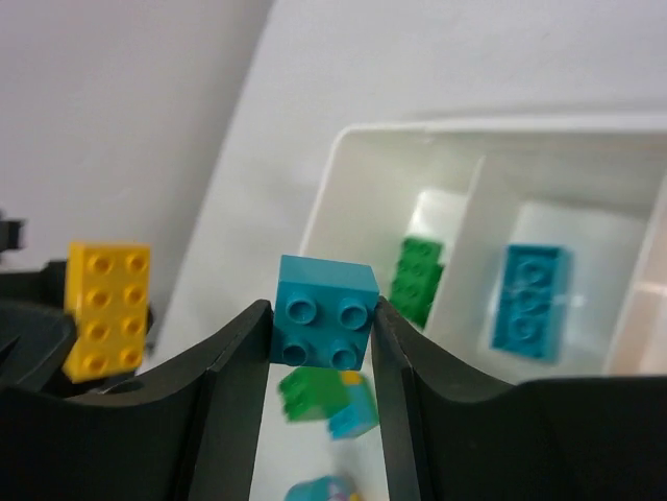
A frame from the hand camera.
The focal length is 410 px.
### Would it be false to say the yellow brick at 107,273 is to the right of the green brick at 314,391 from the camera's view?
yes

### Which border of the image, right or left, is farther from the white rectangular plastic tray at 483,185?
left

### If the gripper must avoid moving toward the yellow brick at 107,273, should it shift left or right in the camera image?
right

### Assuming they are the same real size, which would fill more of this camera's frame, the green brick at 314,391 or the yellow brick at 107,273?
the yellow brick

